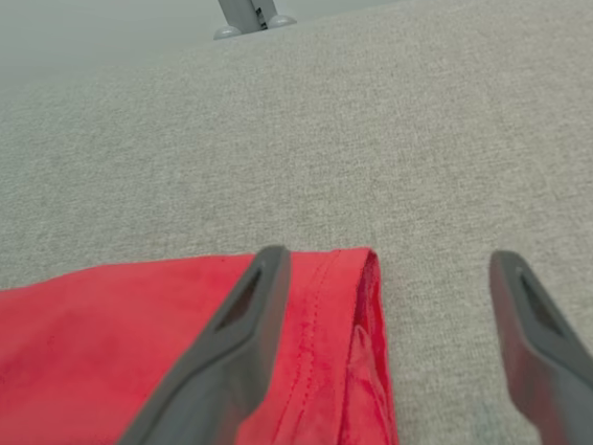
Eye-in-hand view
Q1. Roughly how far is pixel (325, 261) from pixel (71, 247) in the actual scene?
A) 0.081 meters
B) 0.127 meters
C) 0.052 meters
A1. B

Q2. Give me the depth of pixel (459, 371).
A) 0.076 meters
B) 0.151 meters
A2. B

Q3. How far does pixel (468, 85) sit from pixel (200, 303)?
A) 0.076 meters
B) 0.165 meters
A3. B

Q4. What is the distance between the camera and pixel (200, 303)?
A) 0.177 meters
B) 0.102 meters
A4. A

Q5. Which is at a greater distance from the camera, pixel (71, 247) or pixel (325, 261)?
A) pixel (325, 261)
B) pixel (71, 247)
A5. B

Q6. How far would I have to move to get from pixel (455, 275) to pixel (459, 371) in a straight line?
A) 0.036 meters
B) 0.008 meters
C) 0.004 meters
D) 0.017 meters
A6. A

